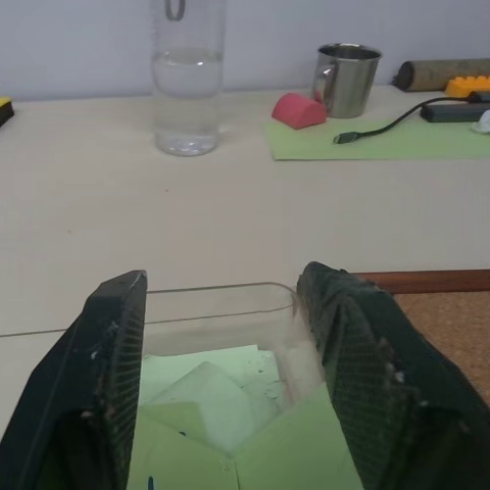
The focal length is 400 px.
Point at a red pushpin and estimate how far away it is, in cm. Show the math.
Pixel: (294, 109)
Edge pixels: (277, 103), (322, 122)
Apparent size = sqrt((322 - 277)^2 + (122 - 103)^2) = 49 px
True size: about 5.9 cm
Distance = focal length * true size / apparent size = 400 * 5.9 / 49 = 48.2 cm
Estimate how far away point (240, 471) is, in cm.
15.9
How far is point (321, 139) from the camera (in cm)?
44.1
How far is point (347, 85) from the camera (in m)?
0.471
